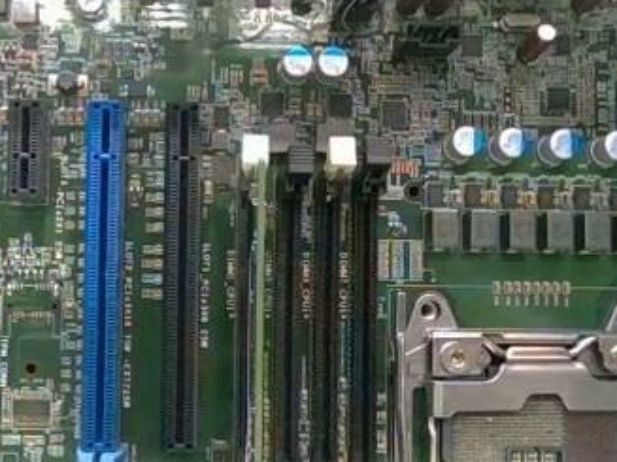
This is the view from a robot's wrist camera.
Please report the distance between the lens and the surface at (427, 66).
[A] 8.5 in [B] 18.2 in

[A]

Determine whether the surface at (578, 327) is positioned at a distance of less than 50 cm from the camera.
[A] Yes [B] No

[A]

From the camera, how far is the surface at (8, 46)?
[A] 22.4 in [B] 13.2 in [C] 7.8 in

[C]

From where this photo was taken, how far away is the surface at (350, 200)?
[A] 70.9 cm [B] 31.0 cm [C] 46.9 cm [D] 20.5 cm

[D]

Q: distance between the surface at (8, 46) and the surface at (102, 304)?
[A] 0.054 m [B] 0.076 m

[B]

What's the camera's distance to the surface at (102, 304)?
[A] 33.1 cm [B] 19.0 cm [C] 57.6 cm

[B]

